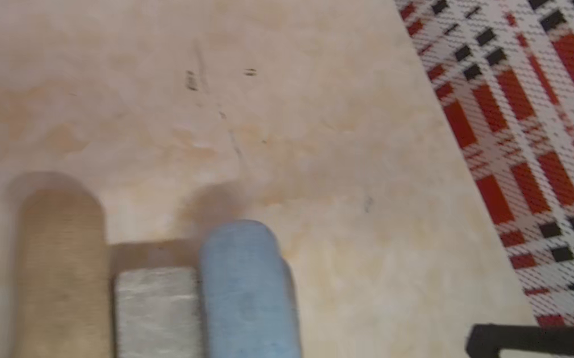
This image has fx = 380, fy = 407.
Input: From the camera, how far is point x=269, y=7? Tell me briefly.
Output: About 48.4 centimeters.
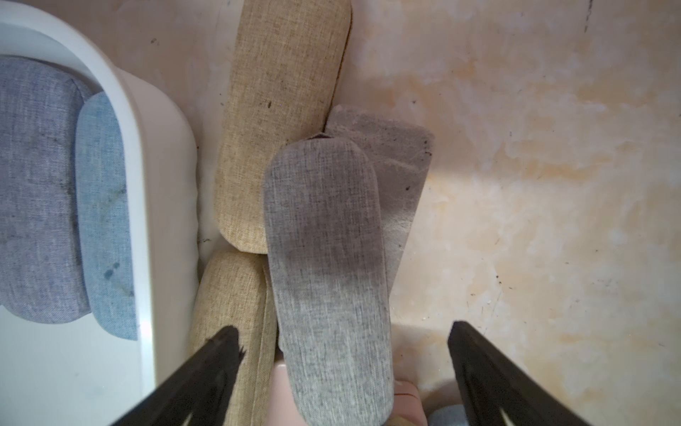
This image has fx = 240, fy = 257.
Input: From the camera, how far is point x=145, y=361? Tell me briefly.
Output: About 12.6 centimeters.
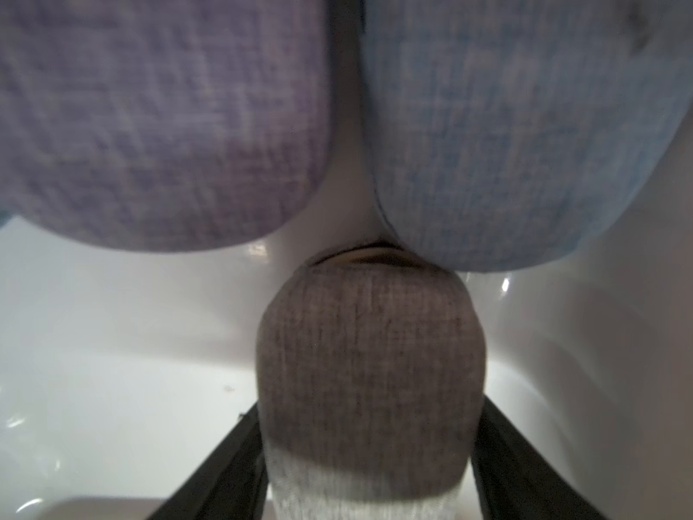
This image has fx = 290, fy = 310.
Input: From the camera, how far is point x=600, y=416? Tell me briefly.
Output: About 7.1 centimeters.
